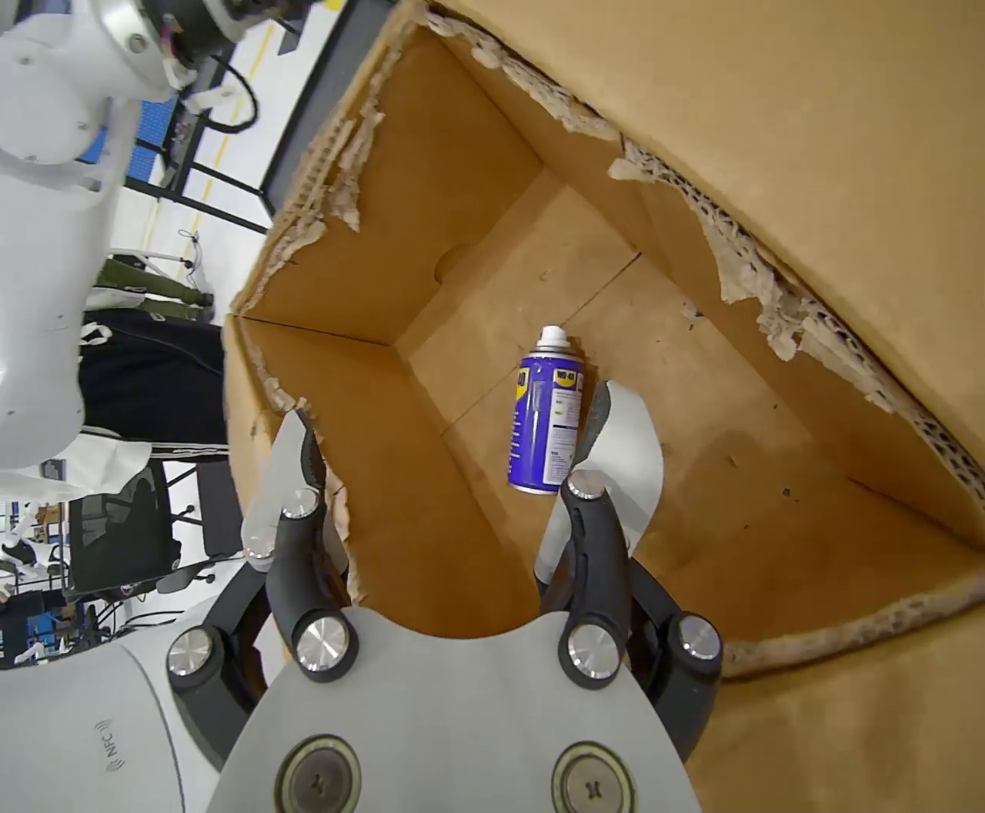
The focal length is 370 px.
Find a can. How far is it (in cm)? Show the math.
Location: (546, 416)
Edges: (538, 493), (556, 326)
Size in pixels = sqrt((556 - 538)^2 + (493 - 326)^2) = 168 px
True size: about 11.3 cm
Depth = focal length * true size / size in pixels = 370 * 11.3 / 168 = 24.9 cm
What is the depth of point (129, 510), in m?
1.070
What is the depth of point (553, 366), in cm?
24.5
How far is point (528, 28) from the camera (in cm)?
12.1
